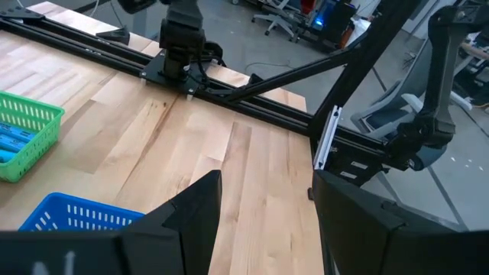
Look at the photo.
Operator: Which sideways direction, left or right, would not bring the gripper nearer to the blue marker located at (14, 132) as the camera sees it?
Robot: right
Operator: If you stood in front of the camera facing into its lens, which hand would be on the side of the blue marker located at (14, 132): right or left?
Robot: right
